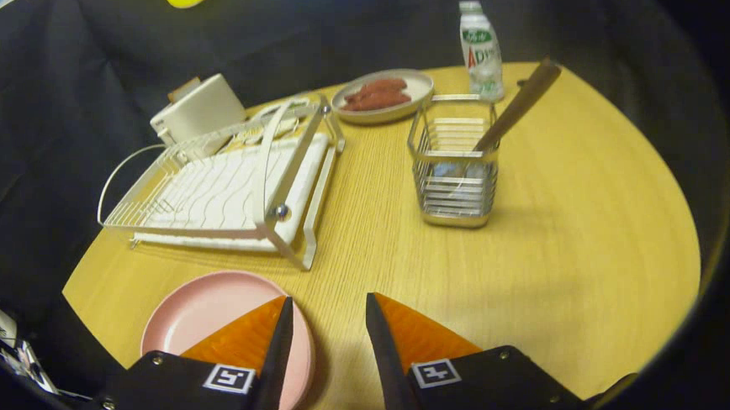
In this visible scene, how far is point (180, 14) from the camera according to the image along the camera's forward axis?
476 mm

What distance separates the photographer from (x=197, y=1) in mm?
447

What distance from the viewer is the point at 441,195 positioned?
0.865 ft

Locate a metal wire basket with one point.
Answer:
(454,168)

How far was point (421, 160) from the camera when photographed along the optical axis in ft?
0.713

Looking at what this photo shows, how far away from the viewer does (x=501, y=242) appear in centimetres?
22.6

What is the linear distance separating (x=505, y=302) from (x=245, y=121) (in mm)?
704

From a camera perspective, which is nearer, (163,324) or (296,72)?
(163,324)

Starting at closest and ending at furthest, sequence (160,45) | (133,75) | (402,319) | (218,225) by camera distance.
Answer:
1. (402,319)
2. (218,225)
3. (160,45)
4. (133,75)

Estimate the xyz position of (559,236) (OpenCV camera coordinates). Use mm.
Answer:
(182, 36, 207)

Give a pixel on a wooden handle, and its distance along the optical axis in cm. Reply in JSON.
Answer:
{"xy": [516, 107], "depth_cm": 13.3}

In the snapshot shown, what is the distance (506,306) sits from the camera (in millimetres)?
179

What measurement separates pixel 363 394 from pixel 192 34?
969 mm

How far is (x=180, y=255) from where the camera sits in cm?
33.5

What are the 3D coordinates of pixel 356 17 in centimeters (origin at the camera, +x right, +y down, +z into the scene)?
(-0.3, -50.6, 50.6)

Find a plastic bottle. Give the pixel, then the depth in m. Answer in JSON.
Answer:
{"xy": [481, 50], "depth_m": 0.333}

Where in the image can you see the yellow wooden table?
(565,256)

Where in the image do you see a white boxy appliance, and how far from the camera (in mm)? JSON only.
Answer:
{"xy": [197, 109], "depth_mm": 481}

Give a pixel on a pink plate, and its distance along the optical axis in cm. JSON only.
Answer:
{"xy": [203, 315], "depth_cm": 23.6}

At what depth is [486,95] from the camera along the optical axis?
0.398 m

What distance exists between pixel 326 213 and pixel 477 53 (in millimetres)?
358

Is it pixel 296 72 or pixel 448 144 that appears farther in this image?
pixel 296 72

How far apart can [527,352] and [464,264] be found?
0.107m
